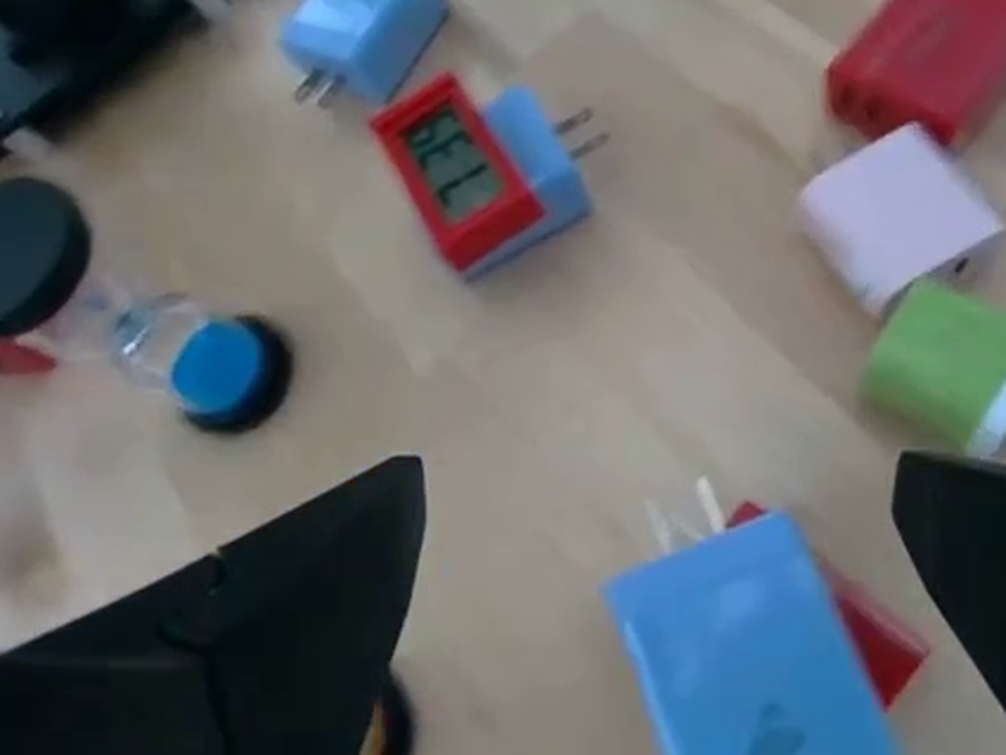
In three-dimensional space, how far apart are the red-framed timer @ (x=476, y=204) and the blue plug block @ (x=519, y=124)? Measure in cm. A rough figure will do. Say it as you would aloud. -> four centimetres
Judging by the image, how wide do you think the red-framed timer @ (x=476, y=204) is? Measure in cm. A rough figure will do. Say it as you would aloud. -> three centimetres
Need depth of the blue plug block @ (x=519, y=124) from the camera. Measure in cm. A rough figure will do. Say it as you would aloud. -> twenty-six centimetres
